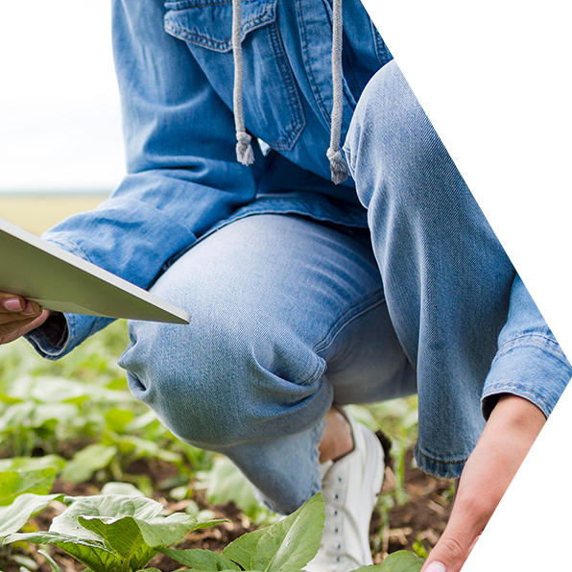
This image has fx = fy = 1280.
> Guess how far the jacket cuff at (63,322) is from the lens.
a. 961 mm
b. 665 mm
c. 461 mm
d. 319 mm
a
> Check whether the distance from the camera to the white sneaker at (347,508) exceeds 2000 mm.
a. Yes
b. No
b
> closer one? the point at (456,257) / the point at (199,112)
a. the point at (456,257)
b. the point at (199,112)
a
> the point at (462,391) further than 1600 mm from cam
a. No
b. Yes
a
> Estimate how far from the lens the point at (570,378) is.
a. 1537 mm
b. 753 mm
b
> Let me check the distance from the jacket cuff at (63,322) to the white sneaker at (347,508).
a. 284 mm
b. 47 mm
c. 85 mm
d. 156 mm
a
